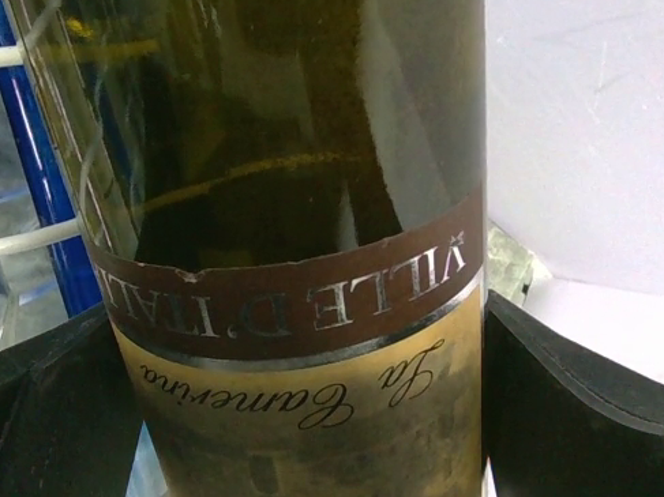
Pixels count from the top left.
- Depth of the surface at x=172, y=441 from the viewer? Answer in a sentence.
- It's about 10.0 cm away.
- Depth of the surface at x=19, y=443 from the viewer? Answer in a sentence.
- It's about 8.0 cm away.
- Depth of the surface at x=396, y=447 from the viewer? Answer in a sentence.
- It's about 9.3 cm away.
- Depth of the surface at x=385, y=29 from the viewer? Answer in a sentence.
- It's about 7.1 cm away.
